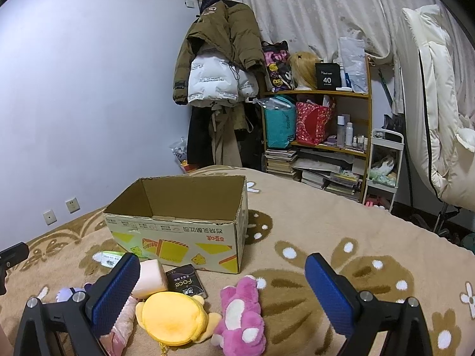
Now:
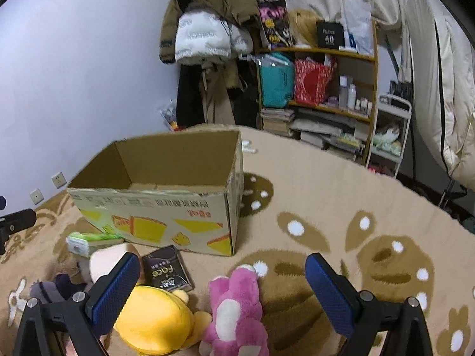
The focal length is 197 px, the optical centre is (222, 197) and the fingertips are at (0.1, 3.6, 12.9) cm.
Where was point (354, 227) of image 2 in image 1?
[338, 250]
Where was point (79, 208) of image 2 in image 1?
[112, 230]
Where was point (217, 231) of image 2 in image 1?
[228, 252]
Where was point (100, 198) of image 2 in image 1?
[136, 223]
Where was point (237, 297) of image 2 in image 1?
[242, 297]
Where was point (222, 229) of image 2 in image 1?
[231, 251]
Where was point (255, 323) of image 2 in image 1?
[255, 314]
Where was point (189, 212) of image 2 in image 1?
[208, 237]
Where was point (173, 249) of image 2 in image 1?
[192, 268]
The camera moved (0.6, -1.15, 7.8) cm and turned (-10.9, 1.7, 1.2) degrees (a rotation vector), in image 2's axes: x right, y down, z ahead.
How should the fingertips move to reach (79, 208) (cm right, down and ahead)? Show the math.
In image 1: (112, 230)
Lens distortion: too large to triangulate
Depth ≈ 24.8 cm
Right of the camera ≈ -22.5 cm
Down from the camera ≈ 1.6 cm
Offset = (right, down, depth) − fingertips = (-22.5, 1.6, 24.8) − (0.1, 3.6, 12.9) = (-22.6, -2.0, 11.9) cm
Would closing now pinch that exact spot? no
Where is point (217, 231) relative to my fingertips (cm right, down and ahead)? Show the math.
In image 1: (228, 252)
Lens distortion: too large to triangulate
Depth ≈ 21.6 cm
Right of the camera = (x − centre x) × depth ÷ focal length = (217 − 222) × 21.6 ÷ 197 = -0.5 cm
Down from the camera = (y − centre y) × depth ÷ focal length = (231 − 197) × 21.6 ÷ 197 = 3.7 cm
Offset = (right, down, depth) − fingertips = (-0.5, 3.7, 21.6) − (0.1, 3.6, 12.9) = (-0.6, 0.1, 8.7) cm
Would closing now pinch that exact spot? no
